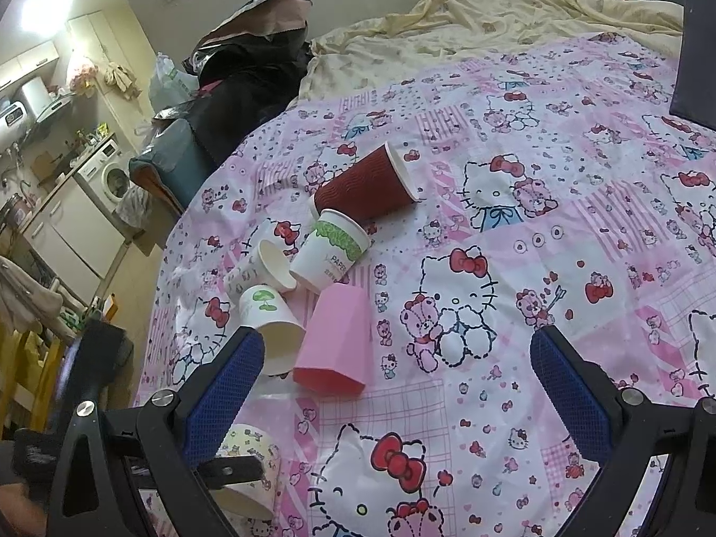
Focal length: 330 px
Q1. Does the pink carton at x=335, y=355 fit in 0.042 metres of space side to side?
A1. nope

Q2. Width of the patterned paper cup at x=337, y=241 please.
A2. 0.059 metres

Q3. How long is the patterned paper cup at x=337, y=241 physically?
A3. 0.090 metres

Q4. For this photo, is the pink carton at x=335, y=355 or the patterned paper cup at x=337, y=241 closer to the camera?
A4. the pink carton

